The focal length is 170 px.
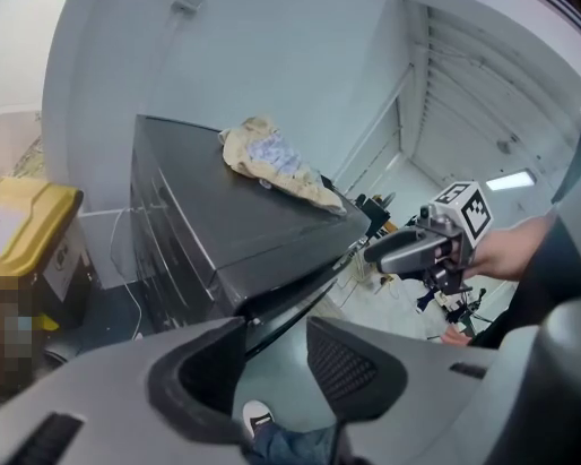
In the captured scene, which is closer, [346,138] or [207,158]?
[207,158]

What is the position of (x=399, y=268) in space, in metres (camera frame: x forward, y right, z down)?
(0.219, 0.155, 0.050)

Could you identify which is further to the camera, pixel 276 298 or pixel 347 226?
pixel 347 226

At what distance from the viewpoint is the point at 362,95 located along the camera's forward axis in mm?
1216

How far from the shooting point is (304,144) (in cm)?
121.9

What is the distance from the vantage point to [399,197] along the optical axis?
463.7cm

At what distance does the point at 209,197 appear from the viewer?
18.7 cm

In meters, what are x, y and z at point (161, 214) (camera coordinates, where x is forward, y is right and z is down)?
(0.182, -0.165, -0.024)

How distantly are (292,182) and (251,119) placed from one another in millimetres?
380

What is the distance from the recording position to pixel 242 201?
0.719 ft

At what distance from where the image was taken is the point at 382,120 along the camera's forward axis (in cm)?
226.4

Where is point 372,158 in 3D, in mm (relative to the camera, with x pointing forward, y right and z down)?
(3232, 1706, -1513)

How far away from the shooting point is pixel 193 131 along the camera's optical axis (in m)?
0.35

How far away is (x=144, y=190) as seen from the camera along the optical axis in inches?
9.36

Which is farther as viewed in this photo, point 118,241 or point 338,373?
point 118,241

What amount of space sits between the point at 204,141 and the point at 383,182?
5.62 meters

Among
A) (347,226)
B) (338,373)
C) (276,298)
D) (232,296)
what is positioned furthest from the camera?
(347,226)

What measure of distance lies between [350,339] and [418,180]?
5.90m

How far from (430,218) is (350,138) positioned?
176.7cm

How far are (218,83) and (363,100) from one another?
134.4 cm

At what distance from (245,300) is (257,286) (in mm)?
16

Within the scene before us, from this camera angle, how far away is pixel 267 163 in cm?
30.1

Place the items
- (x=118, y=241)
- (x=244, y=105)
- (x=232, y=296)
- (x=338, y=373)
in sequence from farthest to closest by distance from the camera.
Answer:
1. (x=244, y=105)
2. (x=118, y=241)
3. (x=232, y=296)
4. (x=338, y=373)
